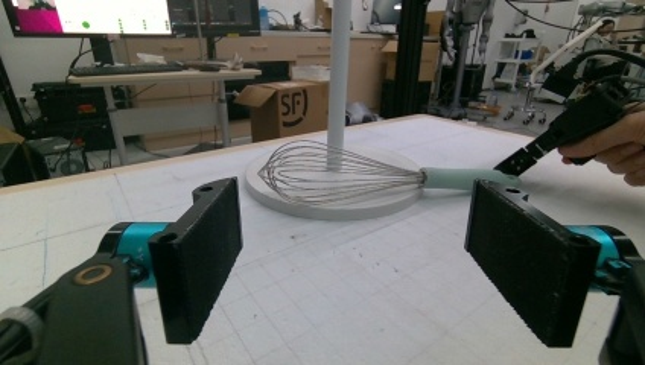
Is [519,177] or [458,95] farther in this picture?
[458,95]

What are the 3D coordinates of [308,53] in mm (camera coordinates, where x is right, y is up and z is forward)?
(-128, 1110, 2851)

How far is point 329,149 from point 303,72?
1866mm

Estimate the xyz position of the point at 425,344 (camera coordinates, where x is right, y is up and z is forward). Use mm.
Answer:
(57, -91, 184)

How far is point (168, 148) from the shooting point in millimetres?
2489

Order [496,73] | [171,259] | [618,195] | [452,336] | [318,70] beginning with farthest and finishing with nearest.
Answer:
[496,73]
[318,70]
[618,195]
[452,336]
[171,259]

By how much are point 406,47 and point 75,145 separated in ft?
5.483

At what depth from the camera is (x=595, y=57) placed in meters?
0.326

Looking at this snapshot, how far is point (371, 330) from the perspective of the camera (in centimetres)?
19.2

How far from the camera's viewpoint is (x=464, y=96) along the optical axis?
3.695 m

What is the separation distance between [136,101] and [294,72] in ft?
3.434

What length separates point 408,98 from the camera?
182.2 cm

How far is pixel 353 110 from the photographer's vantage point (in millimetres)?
2640

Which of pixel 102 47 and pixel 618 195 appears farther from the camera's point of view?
pixel 102 47

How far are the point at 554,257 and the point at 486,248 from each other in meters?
0.029

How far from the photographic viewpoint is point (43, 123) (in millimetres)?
1958

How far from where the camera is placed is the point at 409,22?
166.9 cm
